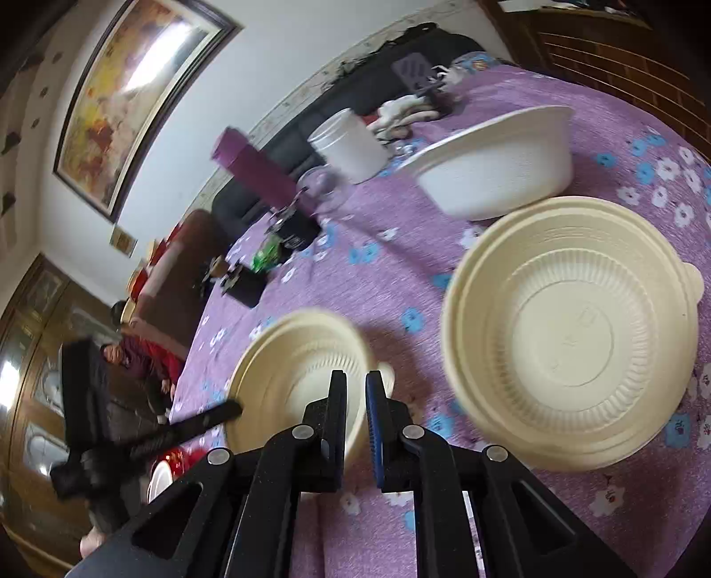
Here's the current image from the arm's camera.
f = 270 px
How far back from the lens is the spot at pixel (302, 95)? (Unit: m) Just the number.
1.196
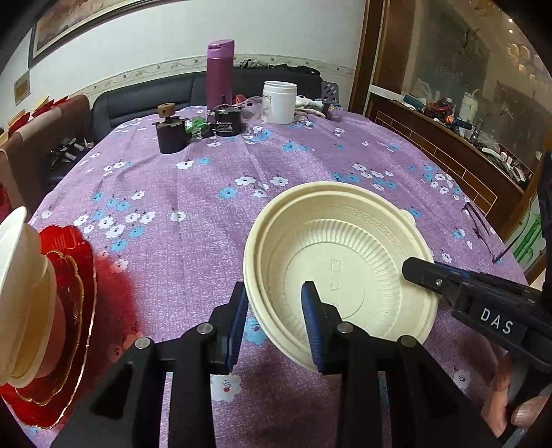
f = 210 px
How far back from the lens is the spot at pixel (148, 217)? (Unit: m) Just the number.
0.218
